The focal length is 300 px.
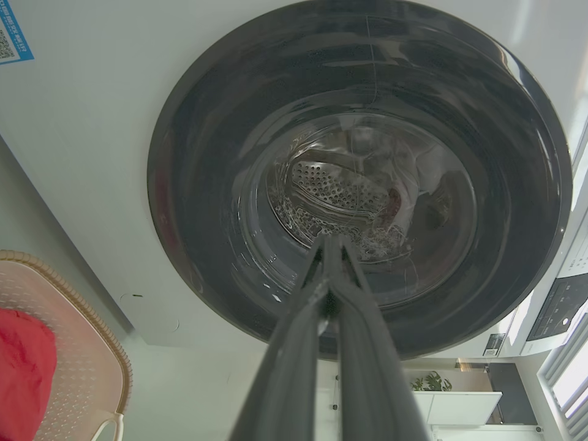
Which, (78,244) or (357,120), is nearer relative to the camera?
(357,120)

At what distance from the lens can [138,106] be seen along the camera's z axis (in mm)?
346

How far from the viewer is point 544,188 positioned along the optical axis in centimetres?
27.0

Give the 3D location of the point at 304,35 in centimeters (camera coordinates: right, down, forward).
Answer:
(0.9, -15.9, 25.9)

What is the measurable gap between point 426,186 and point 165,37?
32.0 centimetres

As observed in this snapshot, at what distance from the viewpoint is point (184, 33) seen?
0.977 feet

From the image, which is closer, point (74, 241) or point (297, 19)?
point (297, 19)

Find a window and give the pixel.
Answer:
[586,367]

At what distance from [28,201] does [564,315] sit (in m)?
0.878

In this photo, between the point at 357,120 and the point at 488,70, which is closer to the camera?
the point at 488,70

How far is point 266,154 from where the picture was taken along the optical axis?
362 mm

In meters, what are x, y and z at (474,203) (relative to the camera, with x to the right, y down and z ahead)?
(0.207, -0.020, 0.321)

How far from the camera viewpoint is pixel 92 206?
444mm

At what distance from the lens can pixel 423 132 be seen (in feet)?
0.991

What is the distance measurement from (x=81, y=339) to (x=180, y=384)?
475mm

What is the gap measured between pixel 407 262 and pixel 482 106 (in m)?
0.233

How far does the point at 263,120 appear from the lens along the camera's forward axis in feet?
1.063

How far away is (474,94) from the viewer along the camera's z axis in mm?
251
